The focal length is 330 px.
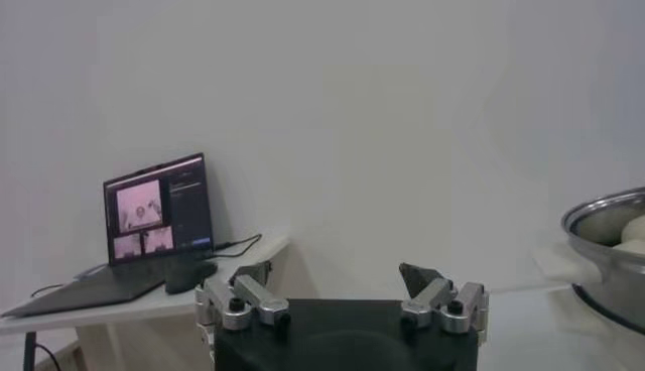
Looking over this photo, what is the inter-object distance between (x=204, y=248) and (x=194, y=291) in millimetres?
292

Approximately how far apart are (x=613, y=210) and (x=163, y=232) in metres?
0.93

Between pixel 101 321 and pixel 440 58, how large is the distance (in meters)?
0.81

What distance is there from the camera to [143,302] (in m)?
0.56

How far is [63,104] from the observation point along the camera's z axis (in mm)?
1012

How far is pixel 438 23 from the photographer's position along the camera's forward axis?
2.212ft

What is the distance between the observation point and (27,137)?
42.33 inches

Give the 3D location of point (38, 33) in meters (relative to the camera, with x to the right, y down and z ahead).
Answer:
(-0.873, -0.468, 1.006)

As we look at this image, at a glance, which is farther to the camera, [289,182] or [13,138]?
[13,138]

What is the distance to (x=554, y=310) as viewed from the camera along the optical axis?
382 mm

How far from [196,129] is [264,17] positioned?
333 millimetres

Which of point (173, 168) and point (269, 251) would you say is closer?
point (269, 251)

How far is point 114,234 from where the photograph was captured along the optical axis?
0.94 metres

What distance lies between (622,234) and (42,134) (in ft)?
4.76

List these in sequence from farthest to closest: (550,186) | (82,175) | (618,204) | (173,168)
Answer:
1. (82,175)
2. (173,168)
3. (550,186)
4. (618,204)

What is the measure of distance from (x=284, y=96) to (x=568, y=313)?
2.187ft

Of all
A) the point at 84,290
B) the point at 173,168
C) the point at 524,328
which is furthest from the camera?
the point at 173,168

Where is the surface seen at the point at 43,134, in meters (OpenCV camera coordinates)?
(-0.898, -0.167, 1.051)

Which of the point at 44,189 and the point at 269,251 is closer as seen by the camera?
the point at 269,251

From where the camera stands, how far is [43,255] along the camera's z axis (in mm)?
1116

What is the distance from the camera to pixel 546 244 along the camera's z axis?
0.66 metres

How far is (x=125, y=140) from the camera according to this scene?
37.64 inches

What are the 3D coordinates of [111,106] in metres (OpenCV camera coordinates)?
(-0.620, -0.234, 0.958)
